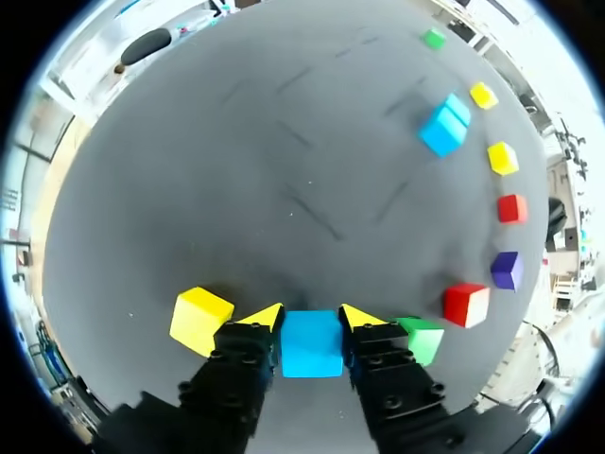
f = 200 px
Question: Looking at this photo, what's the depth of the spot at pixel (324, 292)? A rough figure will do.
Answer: Approximately 5 inches

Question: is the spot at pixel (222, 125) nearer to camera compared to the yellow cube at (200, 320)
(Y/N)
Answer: N

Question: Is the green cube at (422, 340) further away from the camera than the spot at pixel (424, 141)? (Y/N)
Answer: N

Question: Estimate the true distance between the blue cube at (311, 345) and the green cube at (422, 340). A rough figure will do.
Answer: Approximately 3 inches

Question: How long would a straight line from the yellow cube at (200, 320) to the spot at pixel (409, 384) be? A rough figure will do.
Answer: Approximately 4 inches

